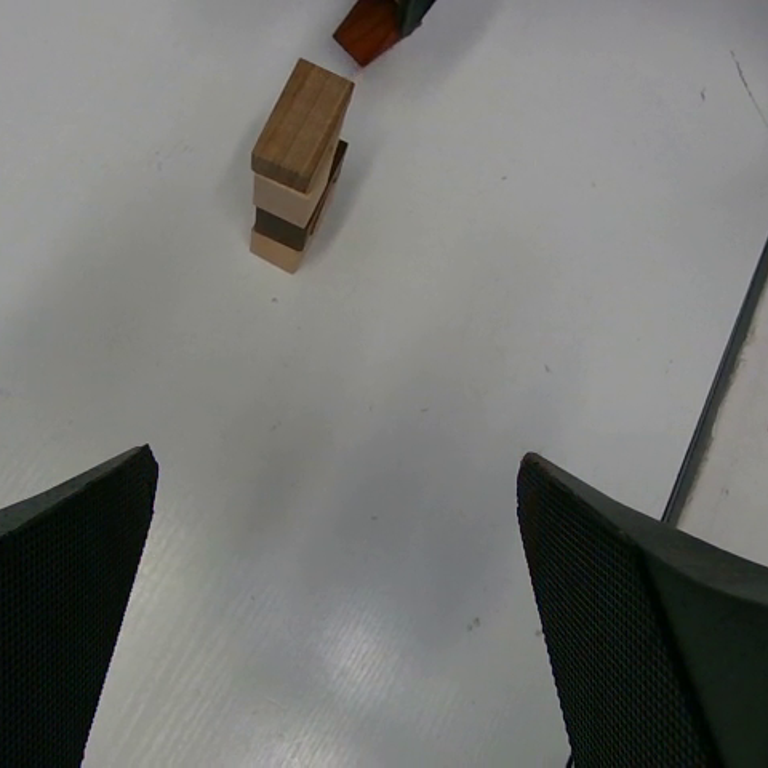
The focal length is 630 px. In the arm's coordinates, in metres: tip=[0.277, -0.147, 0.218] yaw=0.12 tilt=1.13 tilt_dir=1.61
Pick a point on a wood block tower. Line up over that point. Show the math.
Wood block tower: at (298, 151)
Spot straight below the gripper: (285, 509)
Error right in the image ≈ -0.005 m, ignoring height (the point only appears right of the landing spot because of the viewpoint)
Error up in the image ≈ 0.157 m
Image right, in the arm's axes = (cos(yaw), sin(yaw)) = (cos(0.12), sin(0.12)) = (0.993, 0.120)
Image up, in the arm's axes = (-sin(yaw), cos(yaw)) = (-0.120, 0.993)
Move = error right × image right + error up × image up = -0.005 × (0.993, 0.120) + 0.157 × (-0.120, 0.993) = (-0.024, 0.155) m
Goal = tip + move = (0.277, -0.147) + (-0.024, 0.155) = (0.253, 0.008) m
Length of the move = √((-0.024)² + 0.155²) = 0.157 m
Lined up already (within 0.02 m)? 0.157 ≥ 0.02, so no
